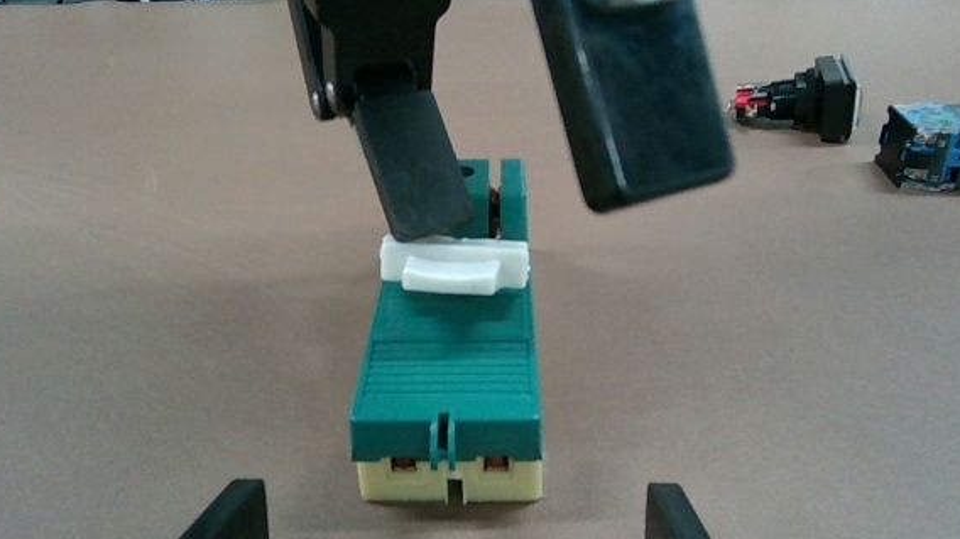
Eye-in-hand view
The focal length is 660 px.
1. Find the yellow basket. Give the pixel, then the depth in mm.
No yellow basket in this image.
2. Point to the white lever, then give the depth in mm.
453,264, 168 mm
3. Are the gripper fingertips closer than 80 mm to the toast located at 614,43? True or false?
Can't see any toast.
